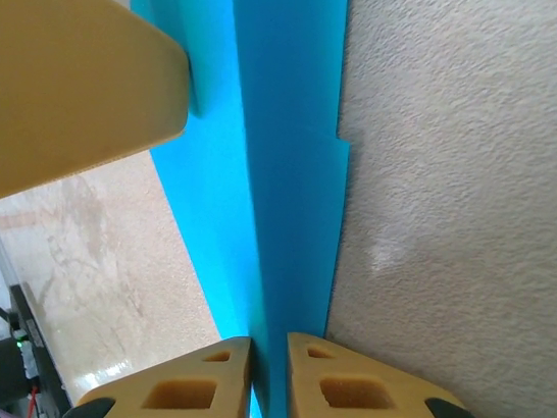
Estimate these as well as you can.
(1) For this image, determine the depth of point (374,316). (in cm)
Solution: 7.9 centimetres.
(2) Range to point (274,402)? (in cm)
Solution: 9.2 centimetres.
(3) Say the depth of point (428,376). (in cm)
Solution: 7.2 centimetres.
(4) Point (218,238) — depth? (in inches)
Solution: 4.1 inches.
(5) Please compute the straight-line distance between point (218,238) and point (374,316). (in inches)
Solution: 1.7 inches.
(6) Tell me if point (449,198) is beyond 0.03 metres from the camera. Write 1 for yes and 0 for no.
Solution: 1
